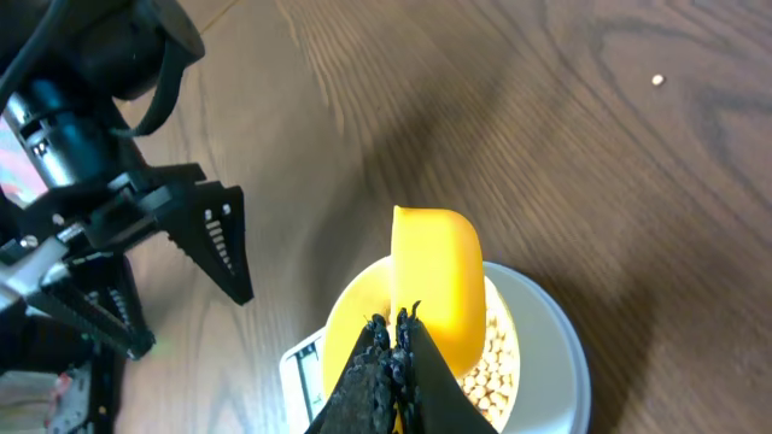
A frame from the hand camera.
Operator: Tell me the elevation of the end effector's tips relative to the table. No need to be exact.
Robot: Around 20 cm
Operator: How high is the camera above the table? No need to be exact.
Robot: Around 29 cm
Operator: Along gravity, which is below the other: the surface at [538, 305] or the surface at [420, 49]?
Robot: The surface at [420, 49]
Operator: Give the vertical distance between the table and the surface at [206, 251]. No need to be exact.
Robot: Around 15 cm
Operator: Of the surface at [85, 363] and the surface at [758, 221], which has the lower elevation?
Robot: The surface at [758, 221]
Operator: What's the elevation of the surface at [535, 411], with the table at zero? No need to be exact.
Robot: Around 4 cm
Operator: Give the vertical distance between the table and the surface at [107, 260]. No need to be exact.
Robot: Around 15 cm
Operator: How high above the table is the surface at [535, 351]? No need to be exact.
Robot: Around 4 cm
